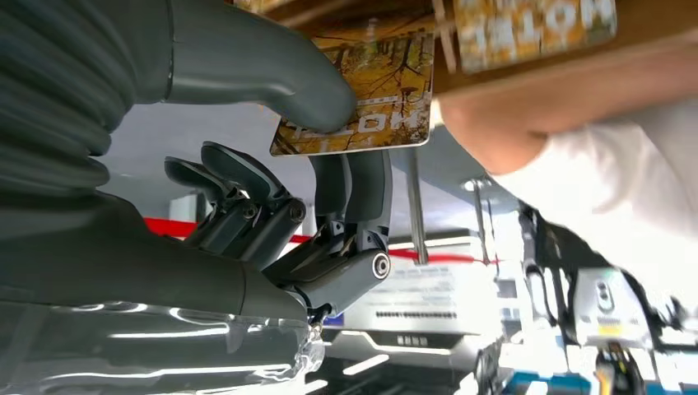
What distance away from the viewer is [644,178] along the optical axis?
0.34 metres

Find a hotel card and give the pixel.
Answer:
(363, 91)

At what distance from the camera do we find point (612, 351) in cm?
142.9
